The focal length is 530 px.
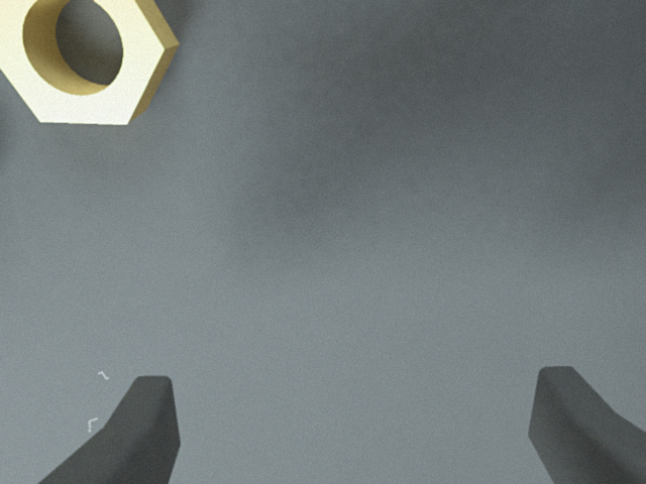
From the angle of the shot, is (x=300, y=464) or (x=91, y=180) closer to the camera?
(x=91, y=180)

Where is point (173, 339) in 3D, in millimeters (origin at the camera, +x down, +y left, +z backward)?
(35, 54, -193)

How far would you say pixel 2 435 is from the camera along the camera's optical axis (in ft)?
0.68

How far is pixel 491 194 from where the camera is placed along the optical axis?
177 millimetres

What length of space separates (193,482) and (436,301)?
0.13 meters

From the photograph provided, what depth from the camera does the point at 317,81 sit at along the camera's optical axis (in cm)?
16.0

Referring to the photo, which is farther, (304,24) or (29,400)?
(29,400)

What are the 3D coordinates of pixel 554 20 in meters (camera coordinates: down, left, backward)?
(-0.065, -0.067, -0.156)

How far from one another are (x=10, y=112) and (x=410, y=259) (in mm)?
133

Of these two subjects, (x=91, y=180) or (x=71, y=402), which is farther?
(x=71, y=402)

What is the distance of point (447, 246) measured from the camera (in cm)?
18.4

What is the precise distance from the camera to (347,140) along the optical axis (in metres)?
0.17

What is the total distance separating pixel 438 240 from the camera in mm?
183

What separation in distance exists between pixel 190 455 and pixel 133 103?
144mm

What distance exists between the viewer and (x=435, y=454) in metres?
0.22

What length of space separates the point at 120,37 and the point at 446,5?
93 millimetres

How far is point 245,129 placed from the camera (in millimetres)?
164
